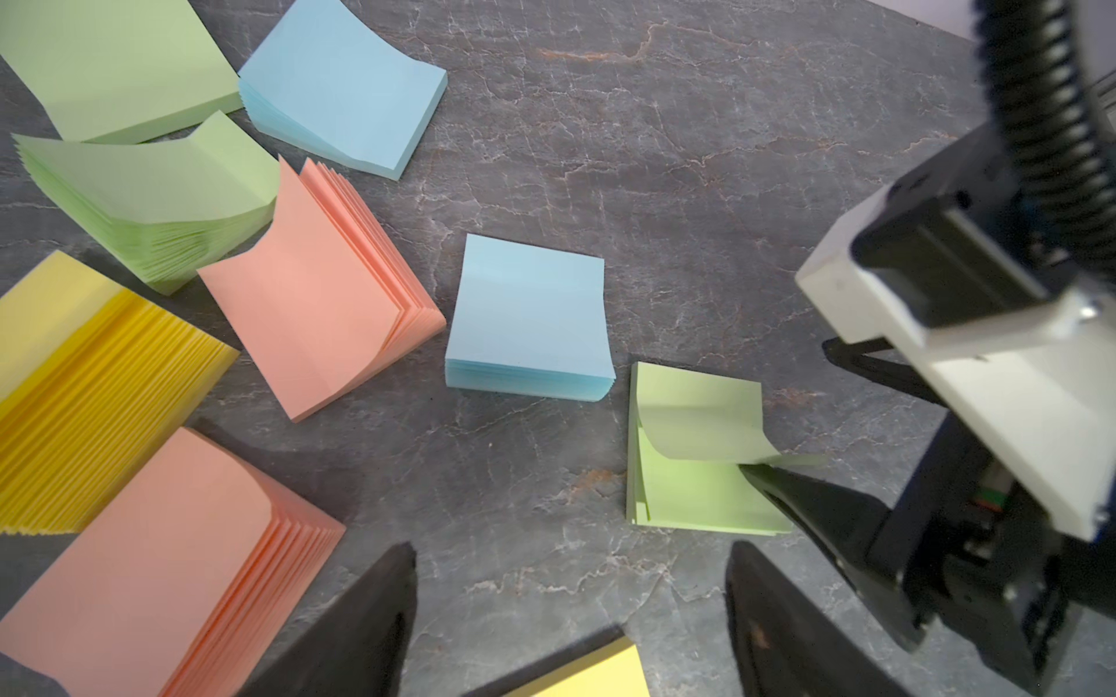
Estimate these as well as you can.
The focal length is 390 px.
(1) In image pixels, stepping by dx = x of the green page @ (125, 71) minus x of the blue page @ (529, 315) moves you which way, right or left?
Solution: Left
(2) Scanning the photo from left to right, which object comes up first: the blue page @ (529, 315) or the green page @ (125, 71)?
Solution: The green page
